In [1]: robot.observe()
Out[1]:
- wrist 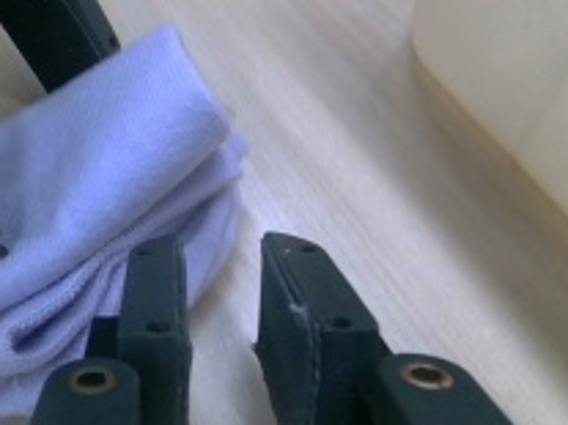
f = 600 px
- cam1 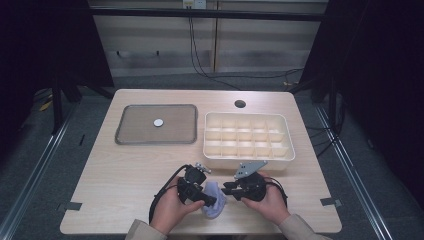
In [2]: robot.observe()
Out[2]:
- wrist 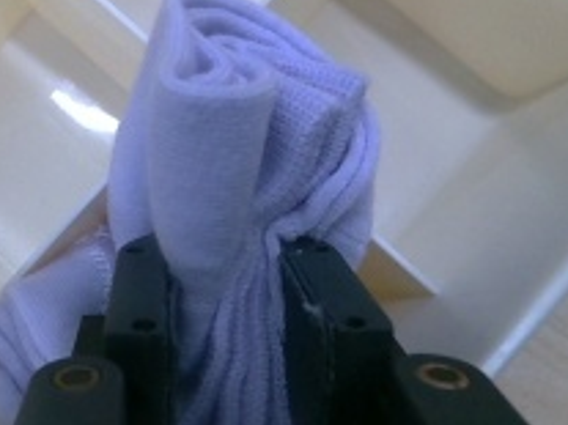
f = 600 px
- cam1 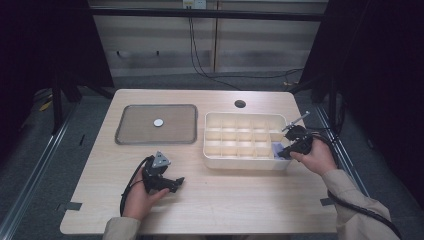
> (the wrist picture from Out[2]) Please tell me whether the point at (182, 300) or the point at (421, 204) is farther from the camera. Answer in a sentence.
The more distant is the point at (421, 204).
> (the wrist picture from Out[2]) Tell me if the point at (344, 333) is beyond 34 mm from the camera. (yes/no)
Yes
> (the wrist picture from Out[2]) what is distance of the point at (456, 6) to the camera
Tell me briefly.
Roughly 150 mm.
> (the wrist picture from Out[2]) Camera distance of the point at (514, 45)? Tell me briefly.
Around 149 mm.
